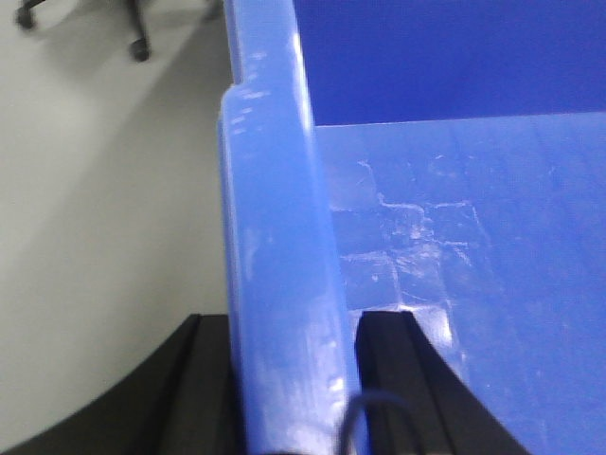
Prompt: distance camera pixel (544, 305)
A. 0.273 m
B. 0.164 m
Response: A.

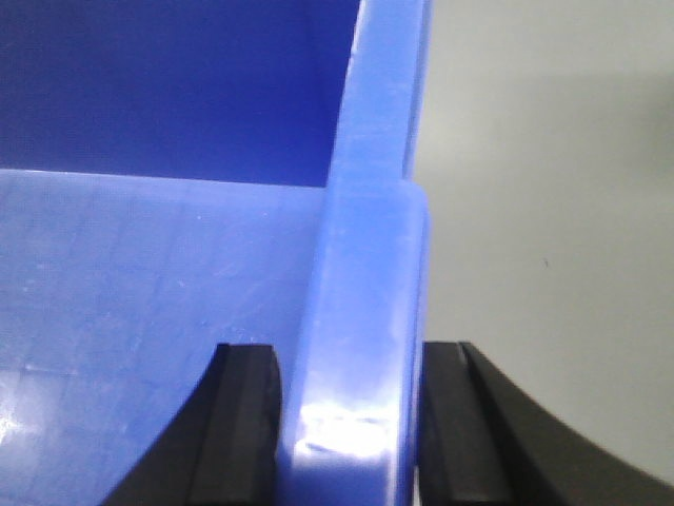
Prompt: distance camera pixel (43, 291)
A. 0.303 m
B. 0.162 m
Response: A.

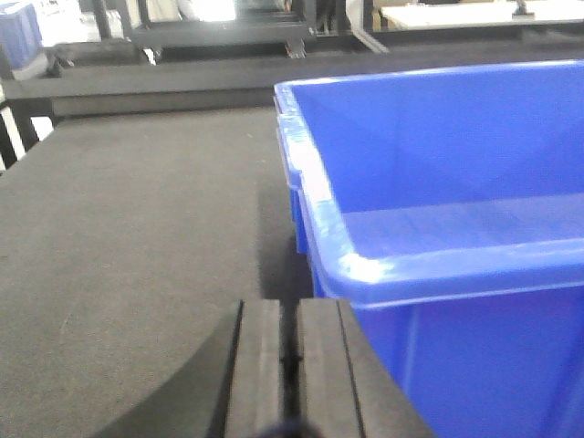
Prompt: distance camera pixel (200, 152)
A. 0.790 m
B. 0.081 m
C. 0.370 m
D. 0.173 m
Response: A.

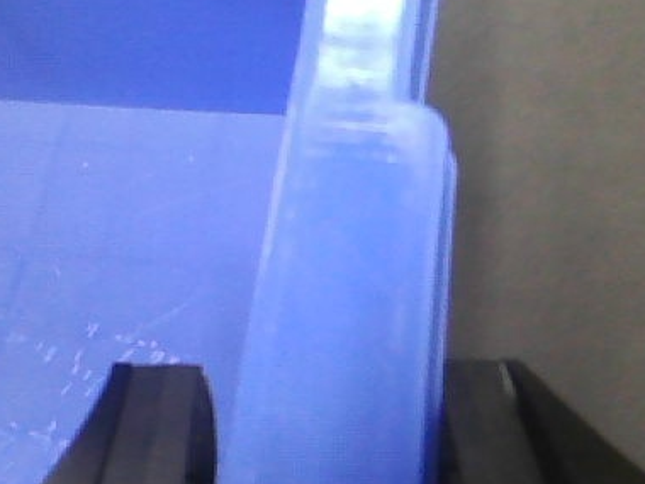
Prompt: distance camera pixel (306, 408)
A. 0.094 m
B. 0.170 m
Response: A.

